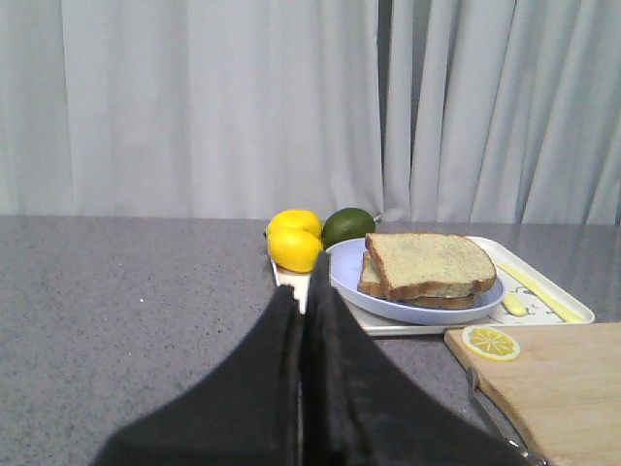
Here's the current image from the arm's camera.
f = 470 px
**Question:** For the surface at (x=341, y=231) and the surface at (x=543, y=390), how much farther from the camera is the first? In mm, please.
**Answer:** About 263 millimeters further away.

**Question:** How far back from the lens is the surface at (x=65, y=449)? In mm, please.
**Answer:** Roughly 344 millimeters.

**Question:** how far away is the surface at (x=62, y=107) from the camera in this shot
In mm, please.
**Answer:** It's 715 millimeters away.

